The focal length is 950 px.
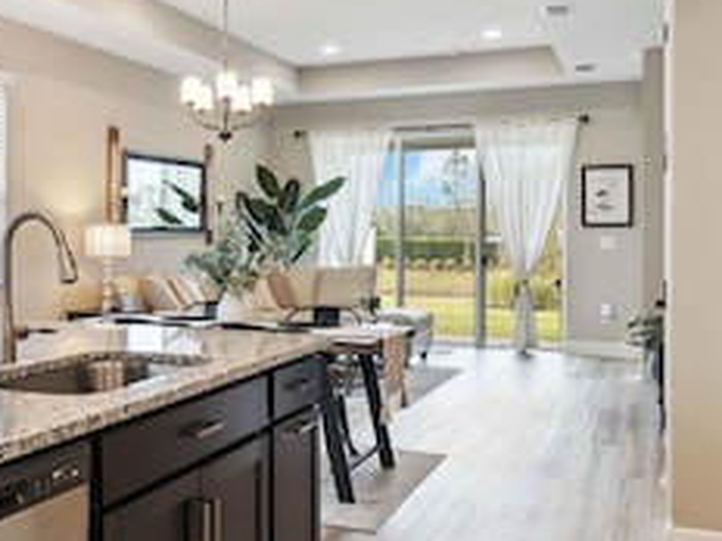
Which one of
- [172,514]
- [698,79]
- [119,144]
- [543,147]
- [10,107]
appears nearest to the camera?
[172,514]

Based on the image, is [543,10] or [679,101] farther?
[543,10]

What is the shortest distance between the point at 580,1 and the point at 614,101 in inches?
149

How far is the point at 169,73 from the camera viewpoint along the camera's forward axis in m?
8.69

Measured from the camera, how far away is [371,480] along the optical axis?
4.86m

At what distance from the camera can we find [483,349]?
1051 centimetres

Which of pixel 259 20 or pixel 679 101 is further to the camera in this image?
pixel 259 20

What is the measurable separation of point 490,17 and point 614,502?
4.73m

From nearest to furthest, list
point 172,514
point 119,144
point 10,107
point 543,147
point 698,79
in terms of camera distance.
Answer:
point 172,514, point 698,79, point 10,107, point 119,144, point 543,147

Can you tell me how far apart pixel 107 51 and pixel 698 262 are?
17.5 feet

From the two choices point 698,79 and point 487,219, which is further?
point 487,219

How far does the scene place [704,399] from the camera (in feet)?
12.7

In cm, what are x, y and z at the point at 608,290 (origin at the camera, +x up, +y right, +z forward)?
(-19, 243, 1042)

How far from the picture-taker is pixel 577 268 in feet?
34.4

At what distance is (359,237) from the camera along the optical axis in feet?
36.1

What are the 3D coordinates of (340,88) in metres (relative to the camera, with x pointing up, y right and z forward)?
(1.96, -0.27, 10.31)

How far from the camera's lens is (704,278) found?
3.83m

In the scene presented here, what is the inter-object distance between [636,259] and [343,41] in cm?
375

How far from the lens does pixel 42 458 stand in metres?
1.57

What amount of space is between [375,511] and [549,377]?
4.50 m

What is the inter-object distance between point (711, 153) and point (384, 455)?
2232mm

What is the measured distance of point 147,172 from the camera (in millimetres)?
8453

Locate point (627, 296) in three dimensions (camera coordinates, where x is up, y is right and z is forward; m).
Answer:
(-0.26, 2.59, 10.38)
